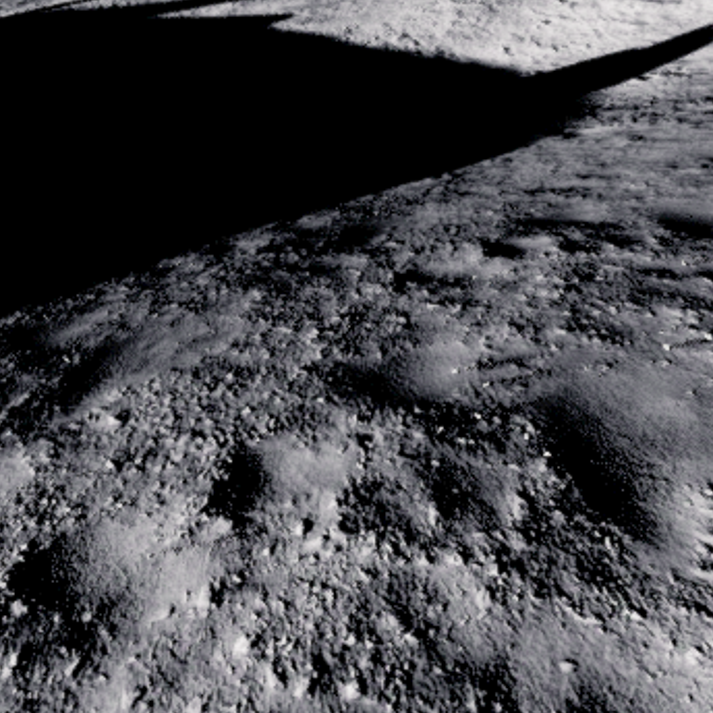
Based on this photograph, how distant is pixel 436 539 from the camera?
3.23 m

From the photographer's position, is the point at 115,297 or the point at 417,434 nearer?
the point at 417,434

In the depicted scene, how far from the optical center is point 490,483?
11.4 feet

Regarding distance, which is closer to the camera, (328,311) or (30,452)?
(30,452)

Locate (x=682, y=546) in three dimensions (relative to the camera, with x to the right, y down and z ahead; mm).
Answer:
(1421, 808, 2853)

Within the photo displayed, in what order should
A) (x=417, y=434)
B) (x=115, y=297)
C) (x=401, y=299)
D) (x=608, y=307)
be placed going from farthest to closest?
(x=115, y=297) > (x=401, y=299) > (x=608, y=307) > (x=417, y=434)

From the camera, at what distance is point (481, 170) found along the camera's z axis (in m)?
13.0

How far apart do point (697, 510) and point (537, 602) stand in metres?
0.87

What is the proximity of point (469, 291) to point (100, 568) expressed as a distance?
3711mm

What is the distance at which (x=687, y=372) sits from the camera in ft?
13.1

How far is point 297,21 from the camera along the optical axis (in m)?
48.7

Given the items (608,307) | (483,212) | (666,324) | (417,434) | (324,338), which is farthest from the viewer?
(483,212)

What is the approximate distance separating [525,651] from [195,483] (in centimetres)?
215

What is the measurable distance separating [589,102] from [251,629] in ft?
75.2

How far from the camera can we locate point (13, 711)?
9.78 feet

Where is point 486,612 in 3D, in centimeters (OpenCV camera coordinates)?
(55, 104, 284)

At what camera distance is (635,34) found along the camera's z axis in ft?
96.4

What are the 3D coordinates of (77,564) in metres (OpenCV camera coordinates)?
(-1.41, 1.04, 3.68)

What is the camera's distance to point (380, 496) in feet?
11.7

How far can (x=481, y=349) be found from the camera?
481 cm

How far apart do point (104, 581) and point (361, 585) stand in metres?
1.33

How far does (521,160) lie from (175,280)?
8.37 m

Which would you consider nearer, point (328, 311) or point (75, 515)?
point (75, 515)
